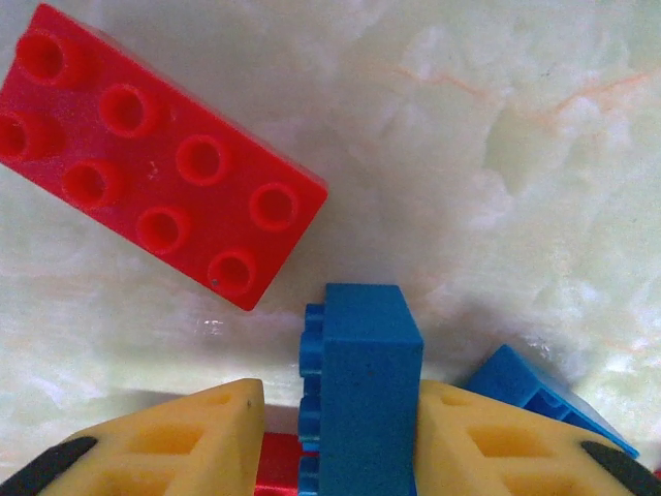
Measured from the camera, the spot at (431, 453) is 3 in away.
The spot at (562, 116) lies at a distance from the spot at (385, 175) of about 2 in.
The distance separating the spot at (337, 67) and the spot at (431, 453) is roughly 3 in.
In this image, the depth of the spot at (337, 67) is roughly 4 in.
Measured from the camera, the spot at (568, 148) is 4 in away.
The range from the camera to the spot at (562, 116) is 4 in.
